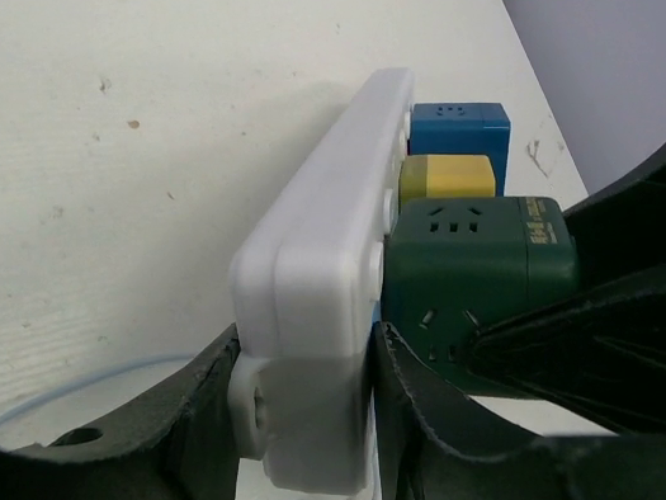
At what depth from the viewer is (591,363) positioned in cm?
13.6

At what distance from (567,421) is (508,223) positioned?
0.35 m

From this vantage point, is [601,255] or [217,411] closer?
[217,411]

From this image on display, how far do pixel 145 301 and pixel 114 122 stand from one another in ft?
0.34

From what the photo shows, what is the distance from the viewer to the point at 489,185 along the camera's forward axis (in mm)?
223

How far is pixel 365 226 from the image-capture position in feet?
0.41

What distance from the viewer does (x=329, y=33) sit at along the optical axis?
41.7 centimetres

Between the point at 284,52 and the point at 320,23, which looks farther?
the point at 320,23

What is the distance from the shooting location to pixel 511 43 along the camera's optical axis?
62.6 centimetres

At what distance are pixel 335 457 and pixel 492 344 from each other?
56 mm

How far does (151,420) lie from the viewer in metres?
0.08

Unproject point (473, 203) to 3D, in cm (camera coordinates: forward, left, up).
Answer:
(17.9, -5.1, 1.7)

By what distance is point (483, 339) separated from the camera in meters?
0.15

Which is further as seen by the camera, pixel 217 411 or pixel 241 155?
pixel 241 155

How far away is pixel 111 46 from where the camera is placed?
294mm

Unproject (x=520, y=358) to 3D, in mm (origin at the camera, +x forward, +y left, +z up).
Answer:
(143, -55, -32)

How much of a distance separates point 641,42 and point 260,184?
0.54m
